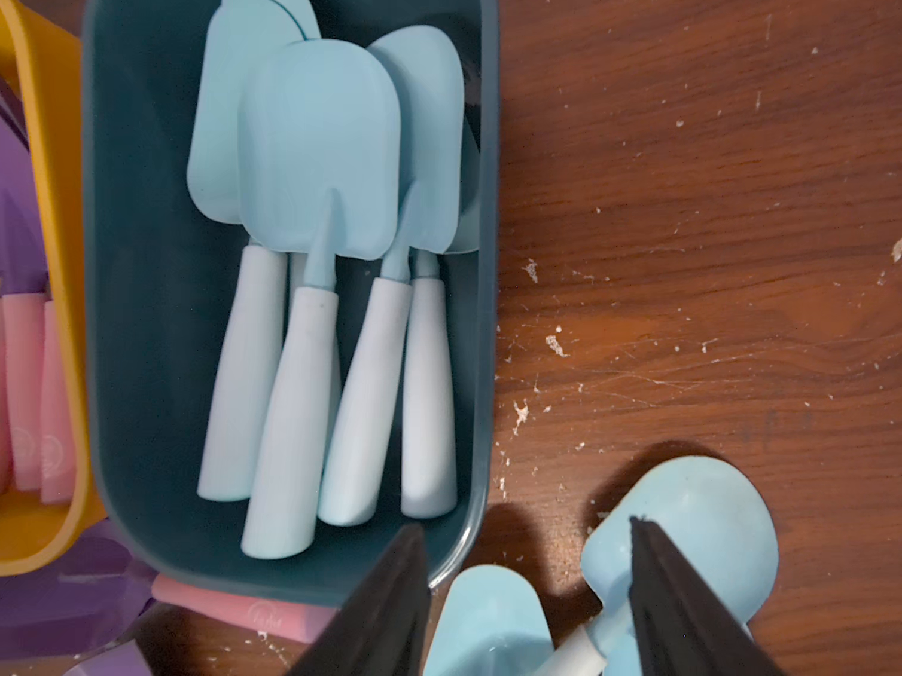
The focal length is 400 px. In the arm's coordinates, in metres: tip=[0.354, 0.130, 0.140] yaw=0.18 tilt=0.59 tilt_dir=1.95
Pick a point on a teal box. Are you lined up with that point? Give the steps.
Teal box: pixel (109, 270)
Going straight down, the gripper lands at: (543, 452)
Error right in the image ≈ -0.180 m
Error up in the image ≈ 0.077 m
Image right, in the arm's axes = (cos(yaw), sin(yaw)) = (cos(0.18), sin(0.18)) = (0.984, 0.179)
Image up, in the arm's axes = (-sin(yaw), cos(yaw)) = (-0.179, 0.984)
Move = error right · image right + error up · image up = -0.180 · (0.984, 0.179) + 0.077 · (-0.179, 0.984) = (-0.191, 0.044) m
Goal = tip + move = (0.354, 0.130) + (-0.191, 0.044) = (0.163, 0.174) m
Length of the move = √((-0.191)² + 0.044²) = 0.196 m
Lined up (within 0.02 m)? 0.196 ≥ 0.02, so no
